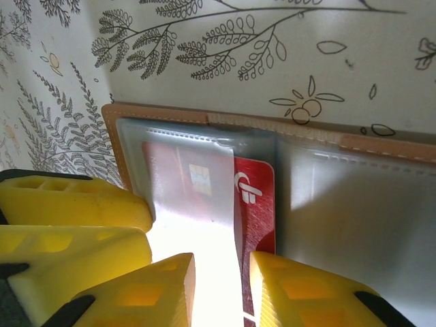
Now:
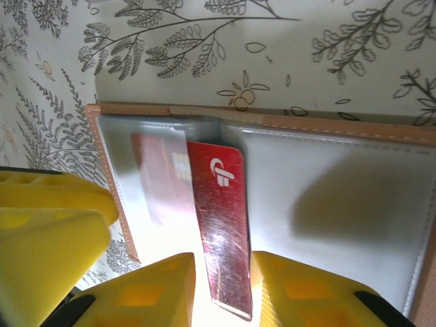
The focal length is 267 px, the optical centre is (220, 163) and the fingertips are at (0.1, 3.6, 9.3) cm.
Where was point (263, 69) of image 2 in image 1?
[339, 75]
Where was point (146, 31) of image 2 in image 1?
[179, 22]
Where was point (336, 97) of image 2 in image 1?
out of view
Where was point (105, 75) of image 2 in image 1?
[123, 73]
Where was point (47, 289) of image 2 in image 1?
out of view
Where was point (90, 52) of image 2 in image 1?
[107, 45]
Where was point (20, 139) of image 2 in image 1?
[23, 137]
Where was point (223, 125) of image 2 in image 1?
[281, 142]
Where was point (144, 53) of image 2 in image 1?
[175, 48]
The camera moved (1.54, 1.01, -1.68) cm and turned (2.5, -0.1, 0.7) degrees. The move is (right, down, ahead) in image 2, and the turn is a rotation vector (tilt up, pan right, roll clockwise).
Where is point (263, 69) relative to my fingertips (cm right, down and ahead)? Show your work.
In image 1: (339, 75)
Lens distortion: small
Without the rotation = (339, 75) rotated by (-2.5, 0.1, -0.7) degrees = (337, 86)
Disparity in x = 337 − 263 = 74 px
Pixels from centre = 337 − 220 = 117 px
Depth = (focal length × move right − pixels from centre × move ahead) / disparity = (267 × 1.54 − 117 × (-1.68)) / 74 = (411.18 − (-196.56)) / 74 = 607.74 / 74 = 8.2 cm
Right of the camera = (x − centre x) × depth / focal length = (263 − 220) × 8.2 / 267 = 1.3 cm
Down from the camera = (y − centre y) × depth / focal length = (69 − 163) × 8.2 / 267 = -2.9 cm
From the fingertips = (right, down, depth) − fingertips = (1.3, -2.9, 8.2) − (0.1, 3.6, 9.3) = (1.2, -6.5, -1.1) cm
Between the fingers? no
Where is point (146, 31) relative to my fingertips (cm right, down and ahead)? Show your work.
In image 1: (179, 22)
Lens distortion: small
Without the rotation = (179, 22) rotated by (-2.5, 0.1, -0.7) degrees = (179, 37)
Disparity in x = 179 − 146 = 33 px
Pixels from centre = 179 − 220 = -41 px
Depth = (focal length × move right − pixels from centre × move ahead) / disparity = (267 × 1.54 − (-41) × (-1.68)) / 33 = (411.18 − 68.88) / 33 = 342.3 / 33 = 10.4 cm
Right of the camera = (x − centre x) × depth / focal length = (146 − 220) × 10.4 / 267 = -2.9 cm
Down from the camera = (y − centre y) × depth / focal length = (31 − 163) × 10.4 / 267 = -5.1 cm
From the fingertips = (right, down, depth) − fingertips = (-2.9, -5.1, 10.4) − (0.1, 3.6, 9.3) = (-3.0, -8.7, 1.1) cm
Between the fingers? no
